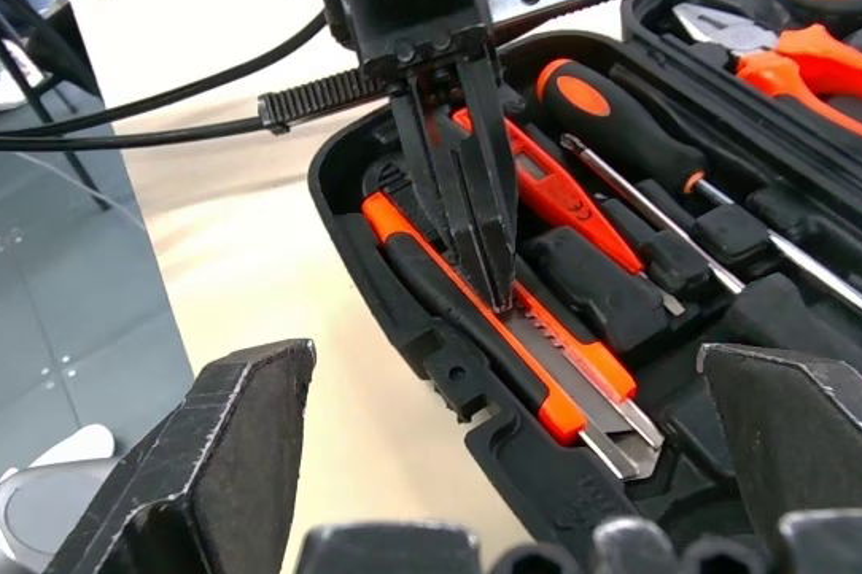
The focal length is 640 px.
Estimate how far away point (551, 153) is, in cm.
24.3
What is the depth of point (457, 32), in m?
0.161
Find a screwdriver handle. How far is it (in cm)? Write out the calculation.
Pixel: (586, 102)
Endpoints: (601, 155), (638, 102)
Size in pixels = sqrt((638 - 601)^2 + (155 - 102)^2) = 65 px
Physical size ≈ 2.4 cm
Distance from the camera = focal length * physical size / size in pixels = 640 * 2.4 / 65 = 23.6 cm
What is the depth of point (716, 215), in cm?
20.7
